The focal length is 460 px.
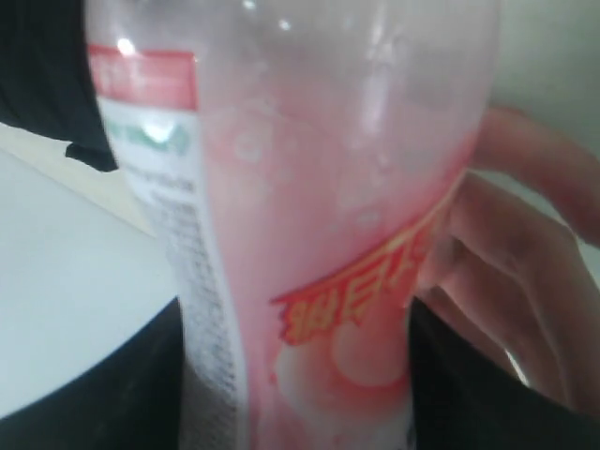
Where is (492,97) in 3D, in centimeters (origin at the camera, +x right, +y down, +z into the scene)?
(6.4, -3.5, 15.2)

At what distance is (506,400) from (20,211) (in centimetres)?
54.5

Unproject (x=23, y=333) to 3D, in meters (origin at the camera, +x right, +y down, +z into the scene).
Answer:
(-0.253, 0.119, 0.431)

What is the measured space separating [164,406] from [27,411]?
0.026 meters

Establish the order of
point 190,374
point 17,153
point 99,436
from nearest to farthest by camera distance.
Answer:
1. point 99,436
2. point 190,374
3. point 17,153

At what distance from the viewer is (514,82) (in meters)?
0.149

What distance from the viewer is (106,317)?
0.448 meters

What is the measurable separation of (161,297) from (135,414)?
41.6 centimetres

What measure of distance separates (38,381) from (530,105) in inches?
17.27

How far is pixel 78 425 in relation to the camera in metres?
0.062

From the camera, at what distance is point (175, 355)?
0.091 metres

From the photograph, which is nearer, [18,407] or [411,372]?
[411,372]

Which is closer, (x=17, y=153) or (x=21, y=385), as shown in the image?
(x=21, y=385)

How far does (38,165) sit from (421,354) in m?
0.543

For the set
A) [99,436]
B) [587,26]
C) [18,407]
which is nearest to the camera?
[99,436]

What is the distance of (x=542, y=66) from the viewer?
140 mm

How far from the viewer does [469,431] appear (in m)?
0.071

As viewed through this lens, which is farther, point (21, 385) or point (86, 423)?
point (21, 385)

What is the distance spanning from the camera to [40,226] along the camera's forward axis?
496mm

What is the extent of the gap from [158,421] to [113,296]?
413mm

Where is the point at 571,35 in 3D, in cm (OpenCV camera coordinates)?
(7.6, -4.7, 12.9)

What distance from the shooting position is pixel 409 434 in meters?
0.096

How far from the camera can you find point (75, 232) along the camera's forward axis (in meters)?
0.497
